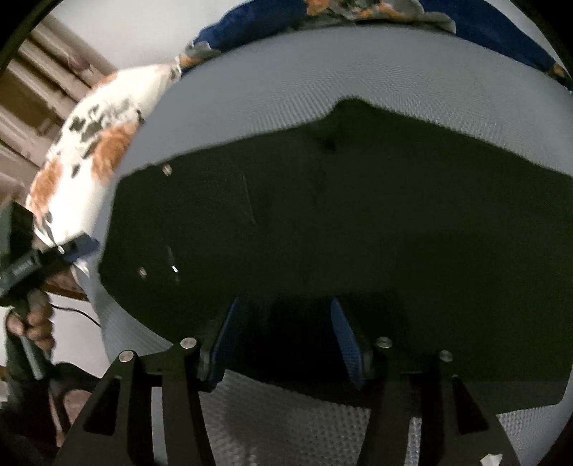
(1) Less than 9 cm from the camera: is that where point x=156, y=290 is? Answer yes or no.
Solution: No
(2) If you measured straight from point x=314, y=291 to point x=416, y=306 with a ruler, what would you get? Reply in plain English.
Solution: Somewhere around 6.7 cm.
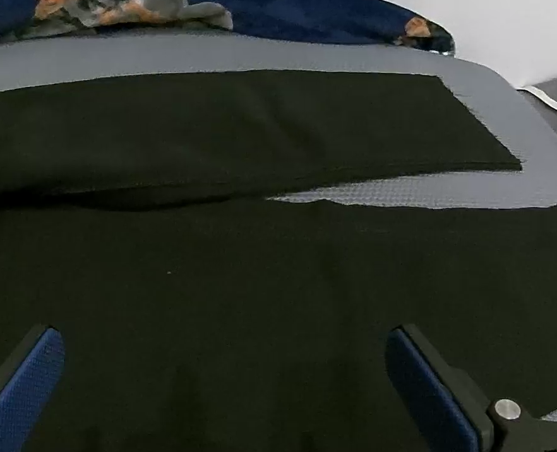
(3) Less than 28 cm from the camera: is that where point x=351, y=347 is? Answer yes or no.
Solution: Yes
(4) If you measured straight from point x=351, y=347 to point x=246, y=426 with a ruler, what would you get? Reply in plain English.
Solution: Somewhere around 7.6 cm.
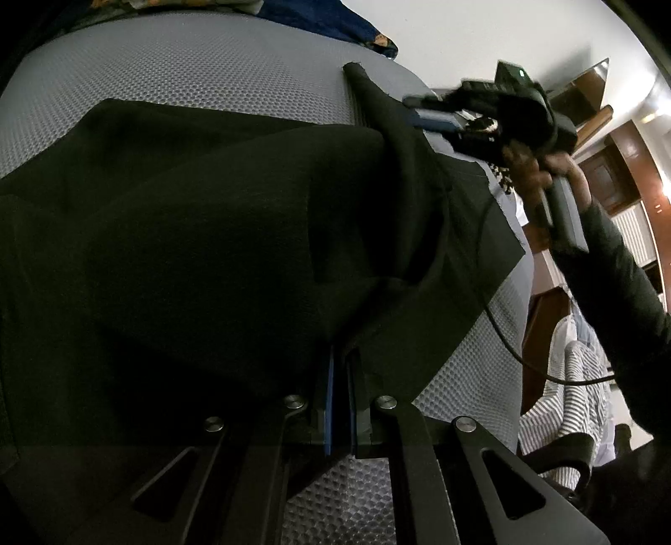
(5) Less than 15 cm from the camera: is that where point x=312, y=424 is? Answer yes or no.
Solution: Yes
(6) If you measured straight from point x=312, y=424 to point x=395, y=344 with a ruler, what would you get? Reply in plain English.
Solution: Somewhere around 8.8 cm.
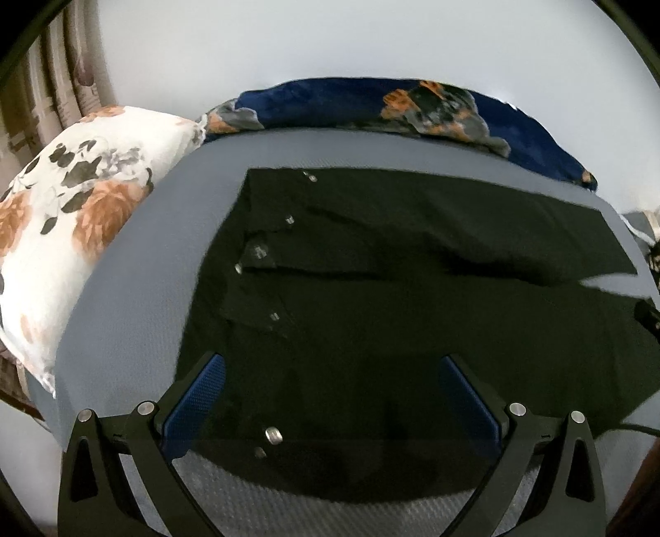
(7) Less than 40 cm from the camera: is that where point x=157, y=300 is? Answer yes or no.
Solution: Yes
(8) If you measured straight from point x=515, y=155 to point x=195, y=426 with a ruler, what would you get? Reply in plain English.
Solution: Somewhere around 62.8 cm.
